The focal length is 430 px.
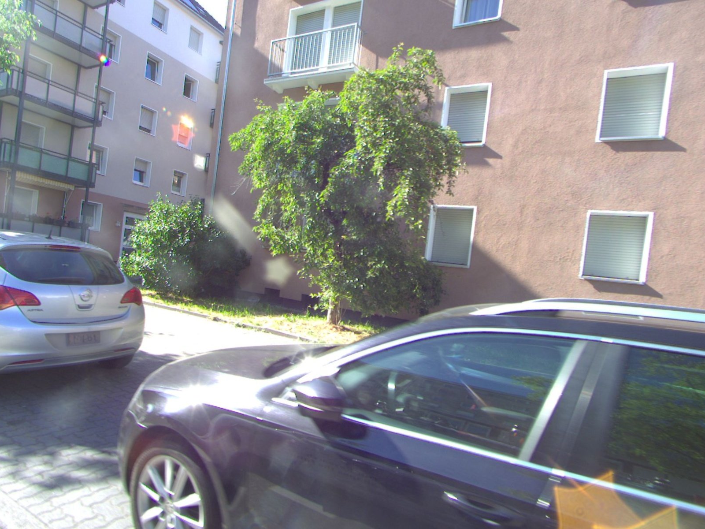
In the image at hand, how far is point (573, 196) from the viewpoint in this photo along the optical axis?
937 cm

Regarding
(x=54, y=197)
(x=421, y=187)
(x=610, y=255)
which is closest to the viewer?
(x=421, y=187)

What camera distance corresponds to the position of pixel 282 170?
10305 millimetres

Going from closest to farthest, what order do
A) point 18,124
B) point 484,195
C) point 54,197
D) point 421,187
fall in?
point 421,187, point 484,195, point 18,124, point 54,197

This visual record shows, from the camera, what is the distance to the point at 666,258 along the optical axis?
8581 millimetres

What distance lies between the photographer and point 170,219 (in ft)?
38.6

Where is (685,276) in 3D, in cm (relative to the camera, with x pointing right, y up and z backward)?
(618, -21, -843)

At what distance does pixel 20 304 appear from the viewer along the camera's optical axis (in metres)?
3.70

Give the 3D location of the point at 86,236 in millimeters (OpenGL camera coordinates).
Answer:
(-12426, 1257, -19687)

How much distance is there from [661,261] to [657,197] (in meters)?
1.19

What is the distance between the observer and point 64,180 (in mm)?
18526

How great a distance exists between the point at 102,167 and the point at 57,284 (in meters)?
21.5

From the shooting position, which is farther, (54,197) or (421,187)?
(54,197)

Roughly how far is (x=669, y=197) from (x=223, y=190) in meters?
11.6

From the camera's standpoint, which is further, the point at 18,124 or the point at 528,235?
the point at 18,124

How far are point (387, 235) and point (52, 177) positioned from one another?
16.3 meters

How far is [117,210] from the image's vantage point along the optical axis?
22.8 m

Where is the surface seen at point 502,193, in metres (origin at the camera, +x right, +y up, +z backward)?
(3.36, 1.53, -10.04)

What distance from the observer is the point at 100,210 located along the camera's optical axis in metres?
22.0

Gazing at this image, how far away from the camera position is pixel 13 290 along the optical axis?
3.69 metres

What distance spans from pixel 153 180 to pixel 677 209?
2403cm

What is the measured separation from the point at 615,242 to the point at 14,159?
20.7 m
